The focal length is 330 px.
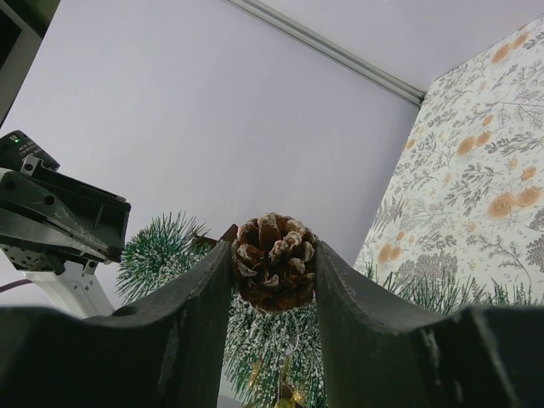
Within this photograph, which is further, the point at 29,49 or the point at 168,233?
the point at 29,49

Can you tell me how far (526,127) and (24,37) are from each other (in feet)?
7.595

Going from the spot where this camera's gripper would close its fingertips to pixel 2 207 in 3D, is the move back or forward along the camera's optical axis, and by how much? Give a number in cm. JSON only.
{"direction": "forward", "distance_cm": 12.0}

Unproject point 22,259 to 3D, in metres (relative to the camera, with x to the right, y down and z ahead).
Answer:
(-0.309, 0.064, 0.402)

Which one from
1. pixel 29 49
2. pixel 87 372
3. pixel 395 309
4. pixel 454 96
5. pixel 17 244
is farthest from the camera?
pixel 29 49

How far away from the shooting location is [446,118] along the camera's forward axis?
2.377 feet

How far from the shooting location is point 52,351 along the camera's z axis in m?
0.032

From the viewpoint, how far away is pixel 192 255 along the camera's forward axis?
0.770 ft

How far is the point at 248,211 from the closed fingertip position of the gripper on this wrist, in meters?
0.738

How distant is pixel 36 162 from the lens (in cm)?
28.7

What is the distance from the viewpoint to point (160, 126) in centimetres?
85.3

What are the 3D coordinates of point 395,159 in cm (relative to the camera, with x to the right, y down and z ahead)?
(34.1, -13.7, 94.1)

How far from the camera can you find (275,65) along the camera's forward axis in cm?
89.2

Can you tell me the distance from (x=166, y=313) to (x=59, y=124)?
940mm

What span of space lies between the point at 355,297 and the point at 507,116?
0.610 m

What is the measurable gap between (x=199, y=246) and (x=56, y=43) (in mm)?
871

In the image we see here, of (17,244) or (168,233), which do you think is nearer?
(168,233)

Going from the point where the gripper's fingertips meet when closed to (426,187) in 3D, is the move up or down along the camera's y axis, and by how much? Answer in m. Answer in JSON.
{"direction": "up", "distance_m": 0.061}

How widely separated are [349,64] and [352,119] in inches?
5.85

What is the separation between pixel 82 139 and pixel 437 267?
0.845 metres

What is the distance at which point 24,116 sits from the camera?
0.810 m

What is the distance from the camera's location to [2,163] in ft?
1.079

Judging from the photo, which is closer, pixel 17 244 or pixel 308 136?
pixel 17 244

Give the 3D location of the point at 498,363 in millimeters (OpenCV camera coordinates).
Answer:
(21, 14, 31)

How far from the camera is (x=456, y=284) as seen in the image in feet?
1.605

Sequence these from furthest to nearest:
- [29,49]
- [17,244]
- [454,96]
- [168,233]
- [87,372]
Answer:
[29,49] → [454,96] → [17,244] → [168,233] → [87,372]

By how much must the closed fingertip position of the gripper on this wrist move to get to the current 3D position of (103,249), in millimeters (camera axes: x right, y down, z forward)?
(-128, 12, 100)
